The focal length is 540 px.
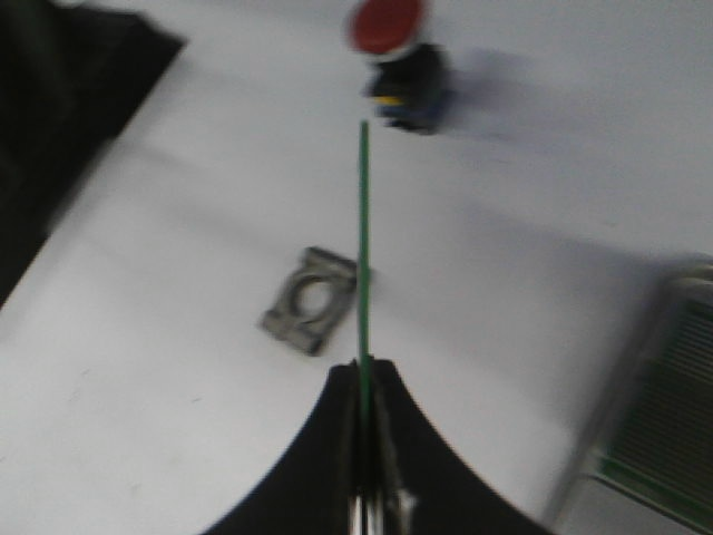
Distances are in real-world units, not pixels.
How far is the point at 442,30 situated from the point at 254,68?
0.127m

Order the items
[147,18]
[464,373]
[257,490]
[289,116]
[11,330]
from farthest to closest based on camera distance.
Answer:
[147,18] > [11,330] > [289,116] > [464,373] > [257,490]

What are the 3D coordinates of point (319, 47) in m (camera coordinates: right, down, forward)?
(-0.026, -0.130, 0.343)

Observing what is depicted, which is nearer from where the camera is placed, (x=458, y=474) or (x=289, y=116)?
(x=458, y=474)

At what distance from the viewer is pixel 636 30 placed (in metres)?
0.263

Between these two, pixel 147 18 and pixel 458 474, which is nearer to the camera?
pixel 458 474

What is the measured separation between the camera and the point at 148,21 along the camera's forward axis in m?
0.406

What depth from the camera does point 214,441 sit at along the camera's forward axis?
278mm

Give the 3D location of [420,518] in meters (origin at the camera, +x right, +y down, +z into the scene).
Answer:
(0.007, 0.030, 0.064)

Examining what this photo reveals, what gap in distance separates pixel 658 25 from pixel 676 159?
0.072m

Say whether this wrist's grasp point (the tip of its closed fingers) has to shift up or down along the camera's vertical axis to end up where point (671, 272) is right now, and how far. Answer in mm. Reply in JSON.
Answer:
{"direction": "up", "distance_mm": 25}

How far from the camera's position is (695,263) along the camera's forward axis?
21.8cm

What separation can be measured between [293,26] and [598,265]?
0.246 metres

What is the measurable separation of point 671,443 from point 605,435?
21 millimetres

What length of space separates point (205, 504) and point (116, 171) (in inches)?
9.22

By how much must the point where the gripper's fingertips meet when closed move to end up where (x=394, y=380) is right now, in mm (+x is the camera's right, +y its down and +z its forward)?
(6, -8, -14)

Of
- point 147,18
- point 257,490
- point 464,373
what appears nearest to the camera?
point 257,490

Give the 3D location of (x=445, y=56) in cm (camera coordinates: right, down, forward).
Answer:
(4.6, -11.0, 30.3)

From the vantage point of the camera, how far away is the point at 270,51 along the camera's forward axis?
0.360 m

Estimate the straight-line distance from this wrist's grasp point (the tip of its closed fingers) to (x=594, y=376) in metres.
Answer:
0.138

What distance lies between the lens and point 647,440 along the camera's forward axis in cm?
20.0

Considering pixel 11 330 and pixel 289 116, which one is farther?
pixel 11 330

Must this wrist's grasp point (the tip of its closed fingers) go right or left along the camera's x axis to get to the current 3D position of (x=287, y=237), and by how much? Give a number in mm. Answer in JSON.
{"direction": "left", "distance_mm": 41}

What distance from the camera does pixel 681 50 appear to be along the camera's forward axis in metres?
0.251

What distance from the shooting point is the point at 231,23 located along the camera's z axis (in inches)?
15.20

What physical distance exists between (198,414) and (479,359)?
0.492ft

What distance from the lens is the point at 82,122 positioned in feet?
1.293
